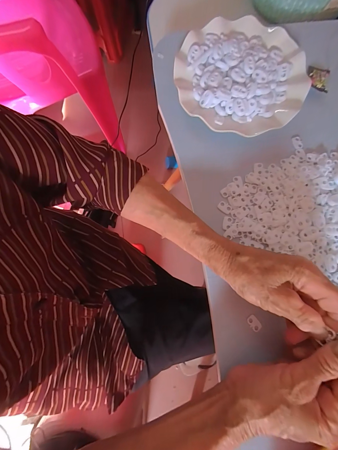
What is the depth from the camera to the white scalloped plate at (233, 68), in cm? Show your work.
Edge pixels: (173, 80), (310, 80)
Physical span parallel to the image plane ~ 18.8 cm
Span in pixels = 310 - 173 = 137 px
Focal length ~ 220 px
Depth = focal length * physical span / span in pixels = 220 * 18.8 / 137 = 30.2 cm
